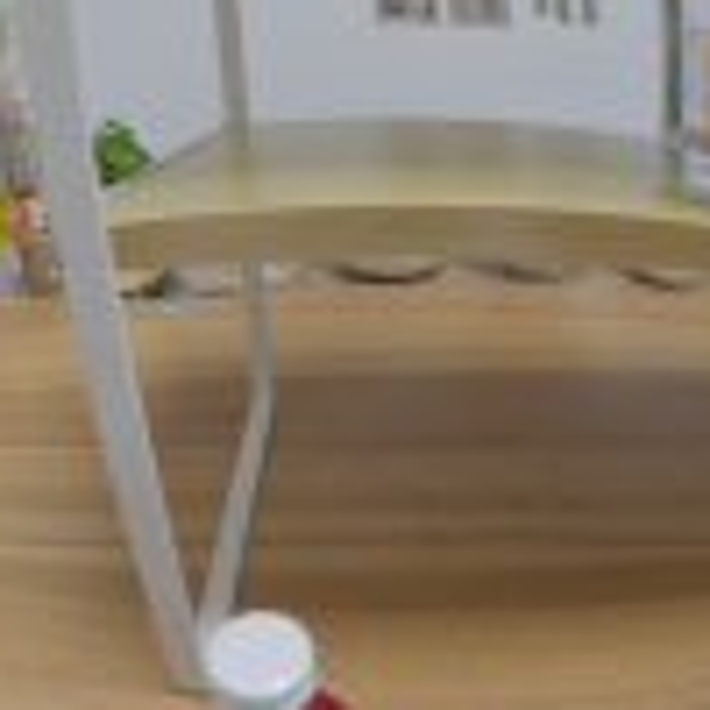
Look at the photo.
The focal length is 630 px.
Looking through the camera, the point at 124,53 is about 170.9 centimeters away.
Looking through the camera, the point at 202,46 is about 171.4 centimeters away.
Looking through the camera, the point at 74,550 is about 24.8 centimeters away.
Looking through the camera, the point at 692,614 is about 21.0 centimeters away.
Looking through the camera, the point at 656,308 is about 50.4 centimeters away.
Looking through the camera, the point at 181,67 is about 174.2 centimeters away.
